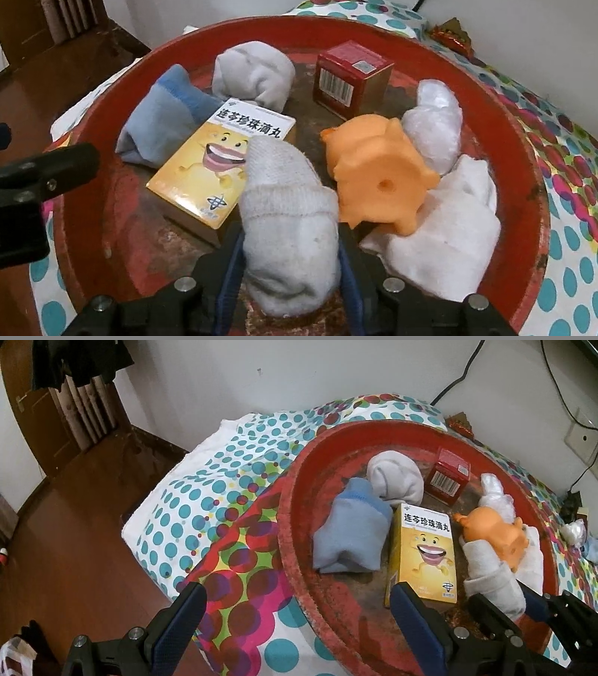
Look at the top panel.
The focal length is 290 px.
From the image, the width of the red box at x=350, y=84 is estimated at 58 millimeters.
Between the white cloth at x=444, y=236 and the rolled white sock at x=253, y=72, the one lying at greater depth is the rolled white sock.
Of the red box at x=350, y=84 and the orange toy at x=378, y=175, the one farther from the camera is the red box.
